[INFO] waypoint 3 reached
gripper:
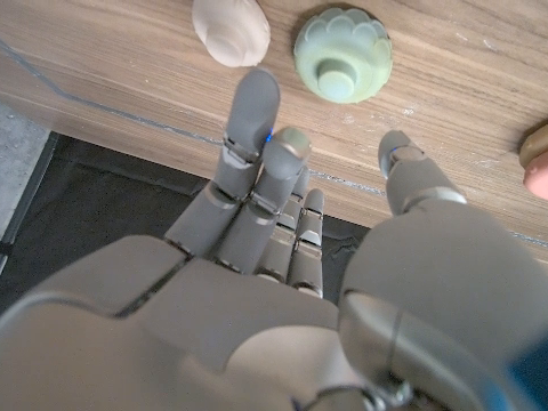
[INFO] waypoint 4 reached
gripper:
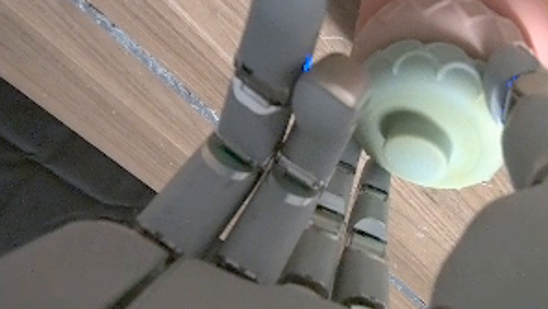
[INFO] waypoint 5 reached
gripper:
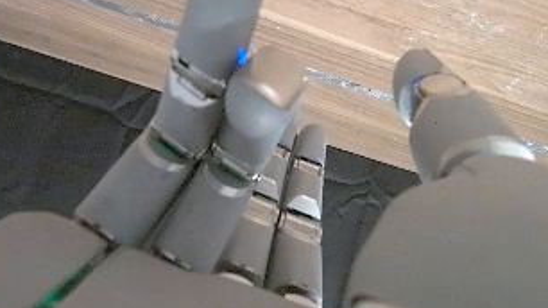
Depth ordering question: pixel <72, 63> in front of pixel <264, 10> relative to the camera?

no

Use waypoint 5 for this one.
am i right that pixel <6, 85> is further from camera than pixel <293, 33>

yes

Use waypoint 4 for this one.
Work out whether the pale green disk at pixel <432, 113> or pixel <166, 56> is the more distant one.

pixel <166, 56>

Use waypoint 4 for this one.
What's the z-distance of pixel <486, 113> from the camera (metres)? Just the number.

0.12

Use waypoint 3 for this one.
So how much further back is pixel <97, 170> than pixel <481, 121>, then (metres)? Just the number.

0.45

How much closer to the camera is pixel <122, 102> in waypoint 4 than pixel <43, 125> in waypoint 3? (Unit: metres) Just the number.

0.18

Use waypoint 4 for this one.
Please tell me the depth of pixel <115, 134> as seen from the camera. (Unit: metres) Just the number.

0.49

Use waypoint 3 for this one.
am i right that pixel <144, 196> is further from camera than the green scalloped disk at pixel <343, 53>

yes

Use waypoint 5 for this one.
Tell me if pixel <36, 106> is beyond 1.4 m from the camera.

no

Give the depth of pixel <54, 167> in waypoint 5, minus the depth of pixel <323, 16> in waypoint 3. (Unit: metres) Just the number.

0.43

